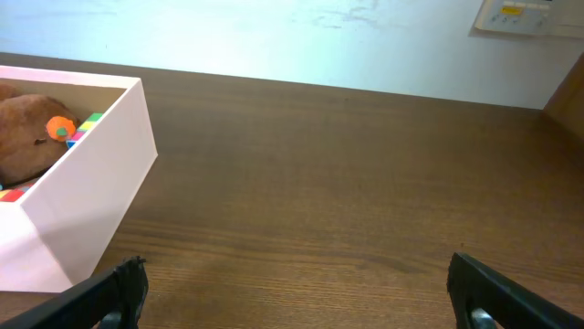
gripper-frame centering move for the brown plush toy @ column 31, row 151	left 247 mm and down 34 mm
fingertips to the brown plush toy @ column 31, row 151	311 mm
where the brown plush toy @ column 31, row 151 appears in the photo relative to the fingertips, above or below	above
